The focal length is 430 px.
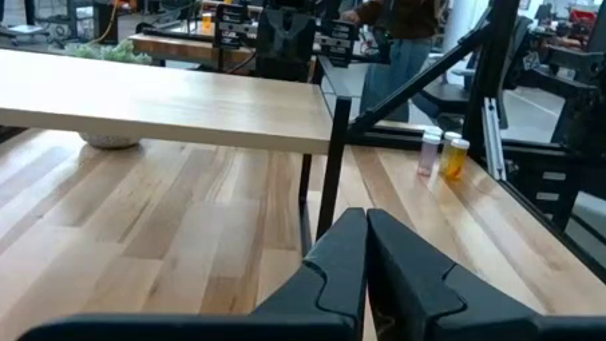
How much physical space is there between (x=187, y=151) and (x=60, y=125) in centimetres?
34.0

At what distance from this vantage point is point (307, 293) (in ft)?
0.212

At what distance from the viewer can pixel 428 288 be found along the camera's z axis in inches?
2.56

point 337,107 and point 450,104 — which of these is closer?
point 337,107

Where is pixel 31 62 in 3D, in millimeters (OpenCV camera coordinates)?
(-246, -99, 405)

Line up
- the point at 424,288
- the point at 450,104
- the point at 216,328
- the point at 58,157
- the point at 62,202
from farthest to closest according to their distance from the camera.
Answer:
1. the point at 450,104
2. the point at 58,157
3. the point at 62,202
4. the point at 424,288
5. the point at 216,328

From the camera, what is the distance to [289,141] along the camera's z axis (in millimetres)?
305

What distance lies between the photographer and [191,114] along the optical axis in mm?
323

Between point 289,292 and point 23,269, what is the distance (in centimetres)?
38.3

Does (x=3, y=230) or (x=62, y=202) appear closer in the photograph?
(x=3, y=230)

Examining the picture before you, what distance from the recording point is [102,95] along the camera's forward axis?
1.109 feet

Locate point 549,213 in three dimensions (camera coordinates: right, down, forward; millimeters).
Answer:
(484, 84, 819)

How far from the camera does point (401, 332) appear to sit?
73mm

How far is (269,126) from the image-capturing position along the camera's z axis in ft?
1.045

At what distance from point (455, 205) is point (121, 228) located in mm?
406

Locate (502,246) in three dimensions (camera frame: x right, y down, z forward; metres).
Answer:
(0.228, 0.087, 0.482)

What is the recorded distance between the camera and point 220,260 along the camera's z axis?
40.9cm

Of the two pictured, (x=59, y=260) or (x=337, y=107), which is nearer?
(x=337, y=107)

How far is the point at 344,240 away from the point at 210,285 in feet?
1.022

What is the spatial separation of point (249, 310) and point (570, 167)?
71.2 centimetres

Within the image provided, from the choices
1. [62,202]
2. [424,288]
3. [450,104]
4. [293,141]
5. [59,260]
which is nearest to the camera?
[424,288]

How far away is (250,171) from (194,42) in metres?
1.247

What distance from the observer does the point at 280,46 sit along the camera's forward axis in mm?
574
